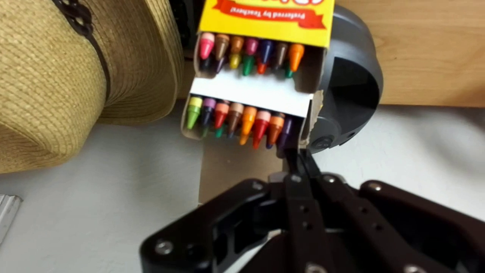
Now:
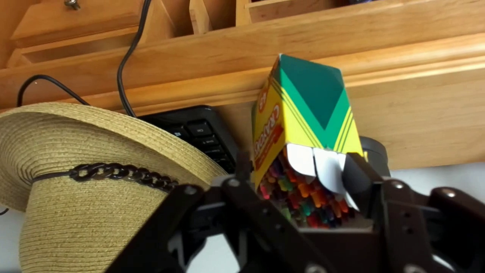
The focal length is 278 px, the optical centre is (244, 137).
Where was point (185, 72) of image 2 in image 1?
out of view
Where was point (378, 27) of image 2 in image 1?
out of view
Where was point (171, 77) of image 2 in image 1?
out of view
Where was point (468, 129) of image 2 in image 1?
[469, 34]
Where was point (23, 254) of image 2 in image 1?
out of view
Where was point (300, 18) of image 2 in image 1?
out of view
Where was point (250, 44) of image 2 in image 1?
out of view
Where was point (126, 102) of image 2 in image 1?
out of view
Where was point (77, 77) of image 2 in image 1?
out of view
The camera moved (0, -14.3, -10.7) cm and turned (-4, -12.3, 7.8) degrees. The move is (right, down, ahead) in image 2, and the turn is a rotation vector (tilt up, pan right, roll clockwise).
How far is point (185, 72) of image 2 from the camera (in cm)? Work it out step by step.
Same point in image 1: out of view, so can't triangulate
Estimated depth ≈ 28.7 cm
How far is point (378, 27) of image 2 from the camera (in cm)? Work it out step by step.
Same point in image 1: out of view, so can't triangulate
Estimated depth ≈ 24.9 cm
